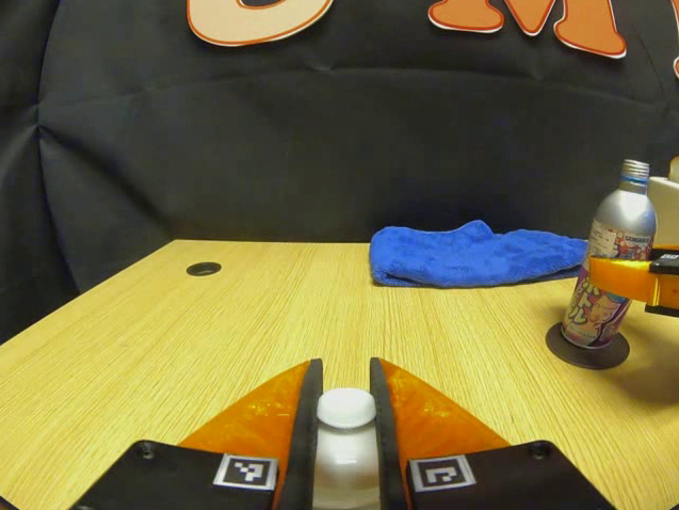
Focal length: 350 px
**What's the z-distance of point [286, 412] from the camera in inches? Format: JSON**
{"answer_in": 4.3}

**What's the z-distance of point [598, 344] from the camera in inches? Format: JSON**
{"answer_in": 9.8}

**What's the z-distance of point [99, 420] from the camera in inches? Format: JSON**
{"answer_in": 7.4}

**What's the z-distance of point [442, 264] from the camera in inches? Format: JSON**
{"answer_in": 17.2}

